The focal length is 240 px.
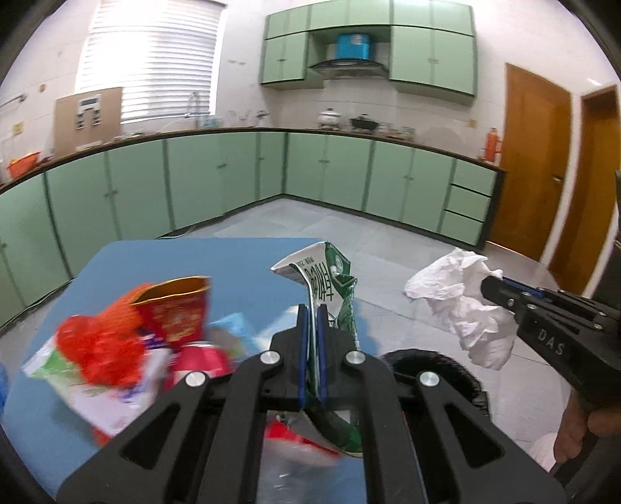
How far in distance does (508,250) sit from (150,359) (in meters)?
2.887

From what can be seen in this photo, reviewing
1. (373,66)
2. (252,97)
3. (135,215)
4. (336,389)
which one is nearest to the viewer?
(336,389)

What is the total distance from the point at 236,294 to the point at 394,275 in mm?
1217

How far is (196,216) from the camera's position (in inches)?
67.49

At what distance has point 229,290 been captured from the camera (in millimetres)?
356

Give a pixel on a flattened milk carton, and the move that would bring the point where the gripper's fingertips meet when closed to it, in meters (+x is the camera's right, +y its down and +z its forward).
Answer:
[330,287], offset (0.011, -0.015, 0.016)

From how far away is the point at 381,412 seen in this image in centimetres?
5.1

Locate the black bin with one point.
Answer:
[439, 368]

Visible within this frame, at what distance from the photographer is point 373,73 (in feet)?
6.233

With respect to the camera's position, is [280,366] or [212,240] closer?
[280,366]

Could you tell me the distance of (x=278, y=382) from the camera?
0.226ft

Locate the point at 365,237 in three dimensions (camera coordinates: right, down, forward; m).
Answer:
(0.419, -0.139, 1.862)

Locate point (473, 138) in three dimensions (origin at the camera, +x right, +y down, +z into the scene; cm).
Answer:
(165.9, -119.9, 182.1)

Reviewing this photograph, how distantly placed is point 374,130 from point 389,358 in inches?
87.63

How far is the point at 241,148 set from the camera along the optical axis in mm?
1869

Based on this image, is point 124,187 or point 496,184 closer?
point 124,187

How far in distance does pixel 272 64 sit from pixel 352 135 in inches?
56.11

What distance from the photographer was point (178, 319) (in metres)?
0.239

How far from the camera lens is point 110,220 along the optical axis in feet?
3.542
